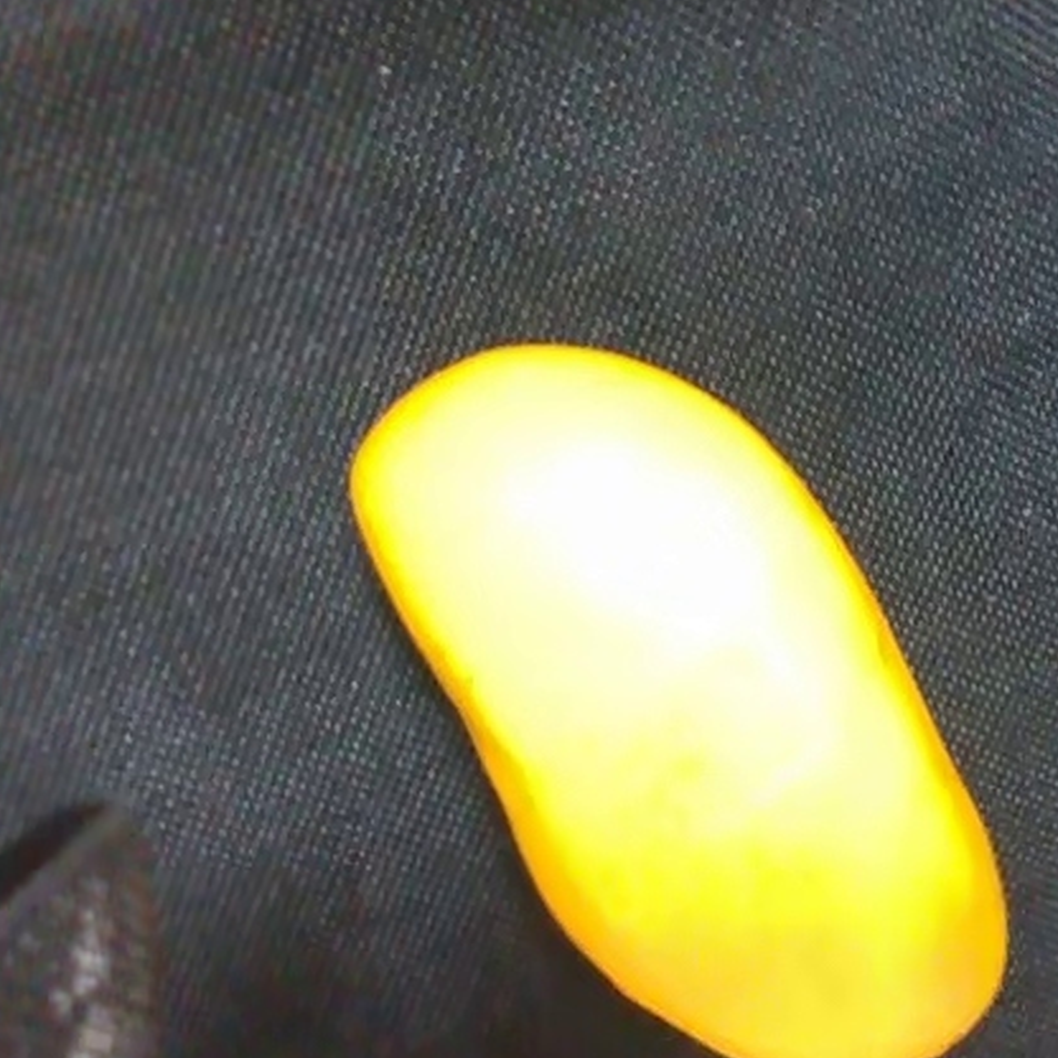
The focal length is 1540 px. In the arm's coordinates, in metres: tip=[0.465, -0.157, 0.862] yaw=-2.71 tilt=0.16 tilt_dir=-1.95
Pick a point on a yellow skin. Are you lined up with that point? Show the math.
Yellow skin: at (644, 619)
Where the gripper would land: (638, 579)
Offset right in the image ≈ 0.001 m
Offset up in the image ≈ -0.005 m
Image right, in the arm's axes = (cos(yaw), sin(yaw)) = (cos(-2.71), sin(-2.71)) = (-0.908, -0.418)
Image up, in the arm's axes = (-sin(yaw), cos(yaw)) = (0.418, -0.908)
Move = offset right × image right + offset up × image up = 0.001 × (-0.908, -0.418) + (-0.005) × (0.418, -0.908) = (-0.003, 0.004) m
New position = tip + move = (0.465, -0.157) + (-0.003, 0.004) = (0.462, -0.153) m
Length of the move = √((-0.003)² + 0.004²) = 0.005 m
Lined up (within 0.02 m)? 0.005 < 0.02, so yes
